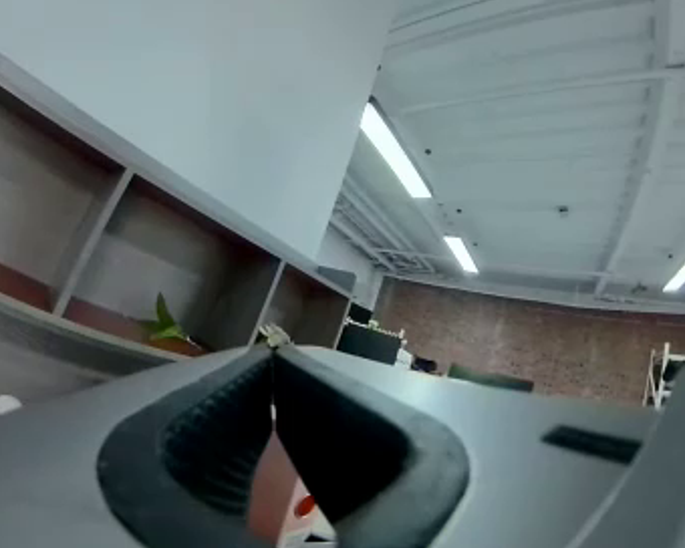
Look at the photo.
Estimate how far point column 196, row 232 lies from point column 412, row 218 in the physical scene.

378.6 centimeters

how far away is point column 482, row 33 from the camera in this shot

137.1 centimeters

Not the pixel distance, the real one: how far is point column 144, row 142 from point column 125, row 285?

25.2 centimeters

